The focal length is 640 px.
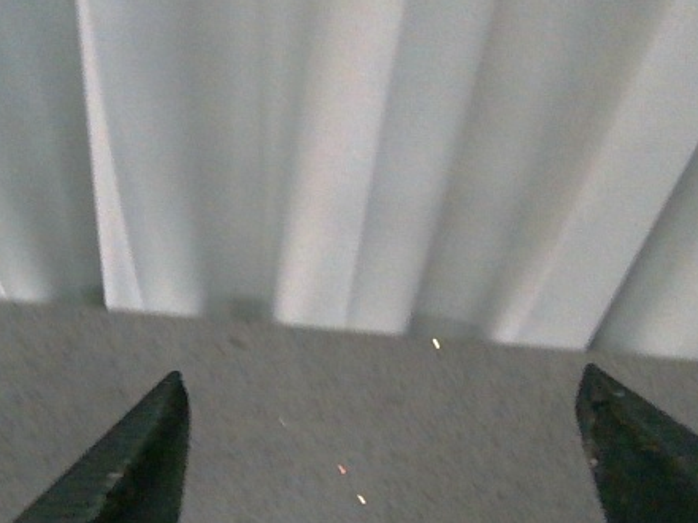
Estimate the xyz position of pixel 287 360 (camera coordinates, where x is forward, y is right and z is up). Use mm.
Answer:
(559, -54, -87)

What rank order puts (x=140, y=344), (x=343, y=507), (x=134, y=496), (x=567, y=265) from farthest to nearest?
(x=140, y=344)
(x=567, y=265)
(x=343, y=507)
(x=134, y=496)

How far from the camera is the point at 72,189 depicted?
482 mm

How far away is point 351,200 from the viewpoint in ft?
1.470

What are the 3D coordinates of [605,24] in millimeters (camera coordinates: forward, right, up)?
(400, 160, 148)

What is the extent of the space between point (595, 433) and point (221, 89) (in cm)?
38.0

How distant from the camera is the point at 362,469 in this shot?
1.561ft

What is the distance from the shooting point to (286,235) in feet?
1.602

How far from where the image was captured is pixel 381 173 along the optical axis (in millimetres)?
443

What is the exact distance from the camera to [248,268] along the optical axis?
0.520m

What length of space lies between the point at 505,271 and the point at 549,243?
47 millimetres

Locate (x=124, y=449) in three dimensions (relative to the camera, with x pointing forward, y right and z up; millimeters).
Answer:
(77, -28, -23)

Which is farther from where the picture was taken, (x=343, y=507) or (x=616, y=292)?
(x=616, y=292)

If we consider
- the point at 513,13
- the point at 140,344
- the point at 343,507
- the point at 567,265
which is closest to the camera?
the point at 513,13

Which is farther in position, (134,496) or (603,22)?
(603,22)

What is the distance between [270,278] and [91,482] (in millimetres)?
453

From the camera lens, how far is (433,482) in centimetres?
47.5

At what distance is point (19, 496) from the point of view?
16.56 inches

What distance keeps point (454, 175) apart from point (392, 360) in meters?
0.193

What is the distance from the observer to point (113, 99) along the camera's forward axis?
1.246 ft

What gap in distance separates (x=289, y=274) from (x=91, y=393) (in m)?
0.187

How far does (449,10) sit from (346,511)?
1.105 feet

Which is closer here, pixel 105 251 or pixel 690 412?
pixel 105 251
